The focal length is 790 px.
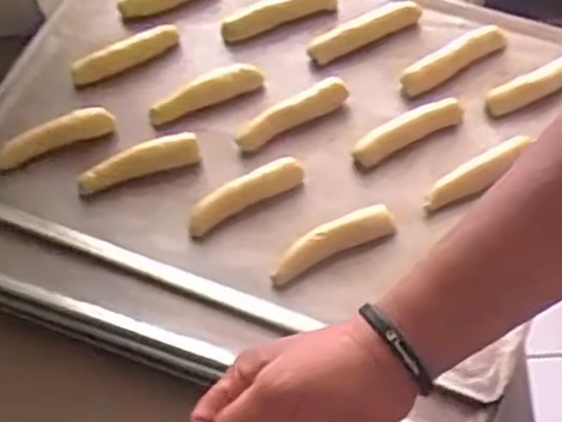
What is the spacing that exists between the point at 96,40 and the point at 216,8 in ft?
0.353

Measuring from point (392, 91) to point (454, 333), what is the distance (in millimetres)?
278

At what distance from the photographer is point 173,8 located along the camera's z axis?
709 mm

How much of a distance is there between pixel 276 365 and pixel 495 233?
0.441ft

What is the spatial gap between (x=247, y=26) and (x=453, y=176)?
228 mm

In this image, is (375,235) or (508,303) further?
(375,235)

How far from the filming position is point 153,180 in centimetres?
61.7

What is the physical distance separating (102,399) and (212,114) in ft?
0.782

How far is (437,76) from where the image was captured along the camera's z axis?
650 mm

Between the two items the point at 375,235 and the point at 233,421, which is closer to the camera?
the point at 233,421

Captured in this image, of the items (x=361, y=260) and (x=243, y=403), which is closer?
(x=243, y=403)

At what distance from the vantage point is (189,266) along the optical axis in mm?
577

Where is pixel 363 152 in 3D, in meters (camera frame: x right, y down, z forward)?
(0.064, -0.043, 0.608)

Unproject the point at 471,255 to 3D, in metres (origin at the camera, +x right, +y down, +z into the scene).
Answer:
(0.101, 0.024, 0.411)

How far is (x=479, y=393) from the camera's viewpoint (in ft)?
1.628

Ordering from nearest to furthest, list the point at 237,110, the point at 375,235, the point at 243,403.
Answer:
the point at 243,403 < the point at 375,235 < the point at 237,110

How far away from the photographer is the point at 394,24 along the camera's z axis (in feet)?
2.208

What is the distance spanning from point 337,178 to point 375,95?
0.082 meters

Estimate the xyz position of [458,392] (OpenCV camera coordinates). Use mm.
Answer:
(114, 116, 492)

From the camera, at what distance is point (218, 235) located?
0.586 m

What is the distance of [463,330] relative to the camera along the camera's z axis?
1.394ft

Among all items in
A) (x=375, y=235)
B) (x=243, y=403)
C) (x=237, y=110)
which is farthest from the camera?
(x=237, y=110)

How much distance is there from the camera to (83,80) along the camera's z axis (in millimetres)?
672
